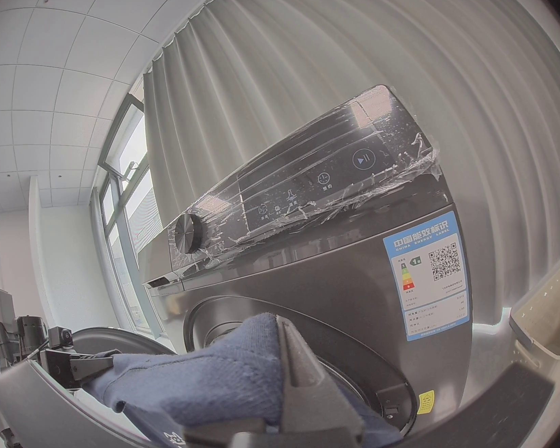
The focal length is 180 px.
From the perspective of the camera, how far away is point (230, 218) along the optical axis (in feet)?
0.667

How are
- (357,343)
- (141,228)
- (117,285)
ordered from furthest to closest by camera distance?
(117,285)
(141,228)
(357,343)

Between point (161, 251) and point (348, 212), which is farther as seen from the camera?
point (161, 251)

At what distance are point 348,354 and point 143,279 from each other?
17.95 inches

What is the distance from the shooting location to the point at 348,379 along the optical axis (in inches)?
6.64

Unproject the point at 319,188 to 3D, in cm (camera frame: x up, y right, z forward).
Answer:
(3.1, 3.4, 15.1)

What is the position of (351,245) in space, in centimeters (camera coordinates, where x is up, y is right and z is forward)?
(-1.9, 6.3, 15.0)

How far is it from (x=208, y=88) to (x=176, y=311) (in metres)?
1.144

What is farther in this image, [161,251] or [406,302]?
[161,251]

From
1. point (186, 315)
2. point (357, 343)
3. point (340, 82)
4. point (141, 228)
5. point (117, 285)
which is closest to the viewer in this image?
point (357, 343)

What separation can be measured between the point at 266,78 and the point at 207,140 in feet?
1.452

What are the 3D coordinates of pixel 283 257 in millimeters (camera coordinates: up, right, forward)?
(-34, 3, 180)

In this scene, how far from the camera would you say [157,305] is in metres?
0.354

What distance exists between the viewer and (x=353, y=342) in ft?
0.525

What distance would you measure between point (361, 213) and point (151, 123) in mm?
1617

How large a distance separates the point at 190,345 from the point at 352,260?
396mm

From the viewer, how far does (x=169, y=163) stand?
38.23 inches

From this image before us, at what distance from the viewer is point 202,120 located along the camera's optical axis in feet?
2.822

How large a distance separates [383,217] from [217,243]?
18.3cm

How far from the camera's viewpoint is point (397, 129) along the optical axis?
4.61 inches

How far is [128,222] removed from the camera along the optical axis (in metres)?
1.905

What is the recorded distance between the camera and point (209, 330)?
0.277m

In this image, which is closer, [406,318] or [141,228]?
[406,318]
